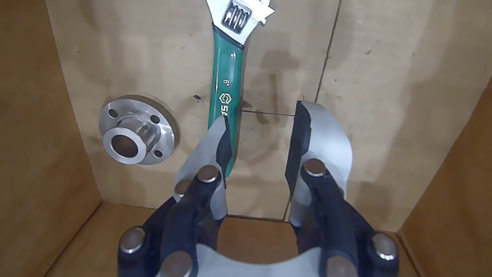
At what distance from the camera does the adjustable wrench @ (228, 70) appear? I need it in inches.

about 5.3 in

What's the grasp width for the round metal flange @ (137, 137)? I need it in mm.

about 60 mm

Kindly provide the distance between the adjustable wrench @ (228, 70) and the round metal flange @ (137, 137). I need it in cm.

about 7.6 cm

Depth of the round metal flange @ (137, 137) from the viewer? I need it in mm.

about 143 mm

